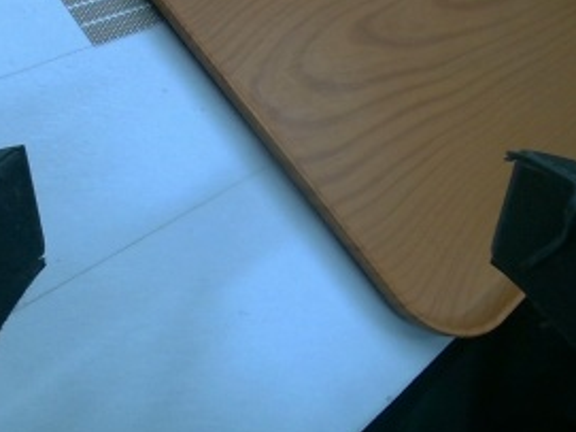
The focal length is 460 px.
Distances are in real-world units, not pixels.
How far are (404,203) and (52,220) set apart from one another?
0.154 metres

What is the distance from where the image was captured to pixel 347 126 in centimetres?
22.9

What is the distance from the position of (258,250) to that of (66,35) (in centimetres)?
13.2

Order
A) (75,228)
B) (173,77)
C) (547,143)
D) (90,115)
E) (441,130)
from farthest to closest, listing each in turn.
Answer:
(547,143) → (441,130) → (173,77) → (90,115) → (75,228)

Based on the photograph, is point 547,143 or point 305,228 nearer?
point 305,228

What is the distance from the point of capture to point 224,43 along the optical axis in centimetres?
22.3

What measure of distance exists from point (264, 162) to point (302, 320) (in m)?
0.072

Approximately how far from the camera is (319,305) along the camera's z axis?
0.630ft

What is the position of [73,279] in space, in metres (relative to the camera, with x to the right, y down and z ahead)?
(-0.078, 0.023, 0.161)

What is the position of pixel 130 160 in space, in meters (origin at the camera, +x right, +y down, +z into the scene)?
(-0.066, -0.023, 0.187)

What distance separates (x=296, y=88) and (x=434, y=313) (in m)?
0.121

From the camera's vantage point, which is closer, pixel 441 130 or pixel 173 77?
pixel 173 77

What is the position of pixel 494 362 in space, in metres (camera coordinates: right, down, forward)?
(0.087, 0.063, 0.208)

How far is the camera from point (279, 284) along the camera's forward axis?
0.621 ft

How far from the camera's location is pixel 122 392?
15.3 centimetres

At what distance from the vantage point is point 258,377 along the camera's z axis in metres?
0.172

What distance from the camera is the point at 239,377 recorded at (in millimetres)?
169

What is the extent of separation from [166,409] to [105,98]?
0.130 meters

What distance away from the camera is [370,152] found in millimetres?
227

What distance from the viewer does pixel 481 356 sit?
0.207 meters

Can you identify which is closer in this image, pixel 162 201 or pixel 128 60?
pixel 162 201

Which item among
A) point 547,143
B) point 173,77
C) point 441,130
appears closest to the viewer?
point 173,77

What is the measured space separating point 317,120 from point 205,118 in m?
0.054
